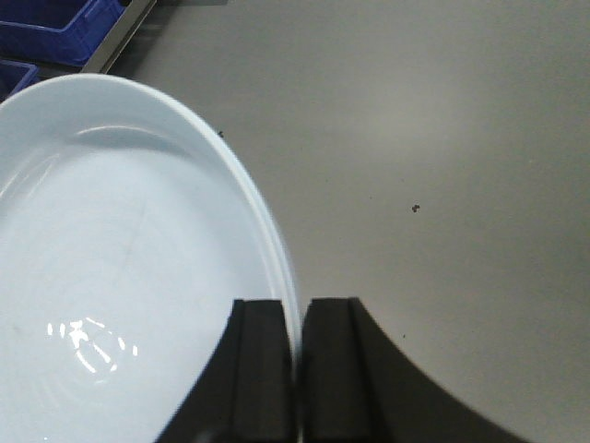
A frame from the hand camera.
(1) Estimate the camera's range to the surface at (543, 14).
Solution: 1.62m
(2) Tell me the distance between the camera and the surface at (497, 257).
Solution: 1.16m
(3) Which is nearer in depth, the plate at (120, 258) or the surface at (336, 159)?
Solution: the plate at (120, 258)
